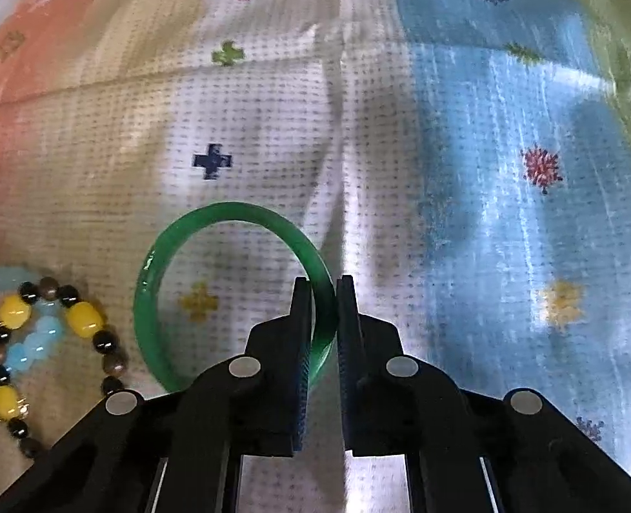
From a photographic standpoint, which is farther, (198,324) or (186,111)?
(186,111)

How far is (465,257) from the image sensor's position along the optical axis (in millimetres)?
139

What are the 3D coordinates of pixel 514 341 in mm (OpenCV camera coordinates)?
(72, 33, 131)

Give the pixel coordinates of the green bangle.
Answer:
[177,245]

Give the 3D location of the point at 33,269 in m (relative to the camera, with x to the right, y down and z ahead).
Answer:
(-0.128, 0.011, 0.148)

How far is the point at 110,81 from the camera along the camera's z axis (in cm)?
17.2

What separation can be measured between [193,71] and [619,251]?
0.695 feet

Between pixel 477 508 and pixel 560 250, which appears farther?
pixel 560 250

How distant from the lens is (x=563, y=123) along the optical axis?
15.1cm

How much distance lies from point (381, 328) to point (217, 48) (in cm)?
15.4

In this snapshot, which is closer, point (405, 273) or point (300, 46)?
point (405, 273)

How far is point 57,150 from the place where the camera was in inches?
6.43

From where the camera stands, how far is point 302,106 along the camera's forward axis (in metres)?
0.157

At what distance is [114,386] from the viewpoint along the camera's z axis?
0.427 ft

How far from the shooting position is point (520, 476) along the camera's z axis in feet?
0.180

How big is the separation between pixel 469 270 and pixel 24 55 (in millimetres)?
297

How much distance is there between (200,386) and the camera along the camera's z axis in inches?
2.99
